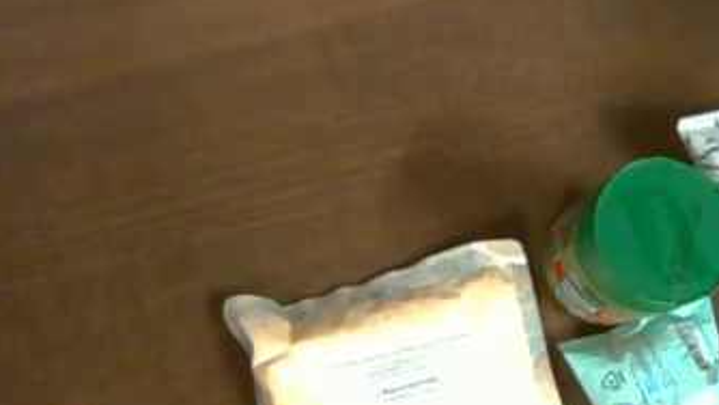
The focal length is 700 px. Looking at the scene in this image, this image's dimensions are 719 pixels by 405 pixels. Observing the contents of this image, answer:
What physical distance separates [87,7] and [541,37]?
0.252 metres

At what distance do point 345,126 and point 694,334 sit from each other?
0.690 feet

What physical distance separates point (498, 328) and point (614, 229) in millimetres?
83

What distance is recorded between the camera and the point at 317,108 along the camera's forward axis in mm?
387

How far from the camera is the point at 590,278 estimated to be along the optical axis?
0.296m

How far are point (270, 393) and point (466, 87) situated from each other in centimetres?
19.3

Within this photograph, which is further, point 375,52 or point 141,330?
point 375,52

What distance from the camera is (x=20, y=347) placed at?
1.155 ft

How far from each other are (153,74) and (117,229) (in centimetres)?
8.5

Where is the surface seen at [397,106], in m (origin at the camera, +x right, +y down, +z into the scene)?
(0.022, -0.053, 0.388)

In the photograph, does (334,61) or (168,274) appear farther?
(334,61)

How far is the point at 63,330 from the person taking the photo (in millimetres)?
354

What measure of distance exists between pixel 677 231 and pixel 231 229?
21.7 cm

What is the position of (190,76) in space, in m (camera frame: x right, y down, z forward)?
(-0.089, -0.067, 0.391)

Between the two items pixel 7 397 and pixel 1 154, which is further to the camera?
pixel 1 154

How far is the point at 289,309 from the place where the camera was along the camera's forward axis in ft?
1.149

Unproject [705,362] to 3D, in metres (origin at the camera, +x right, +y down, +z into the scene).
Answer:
(0.166, 0.078, 0.317)

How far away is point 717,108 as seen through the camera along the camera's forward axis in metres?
0.391

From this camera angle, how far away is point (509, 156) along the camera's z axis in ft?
1.249

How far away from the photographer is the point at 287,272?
1.190 feet

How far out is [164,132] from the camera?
15.05 inches
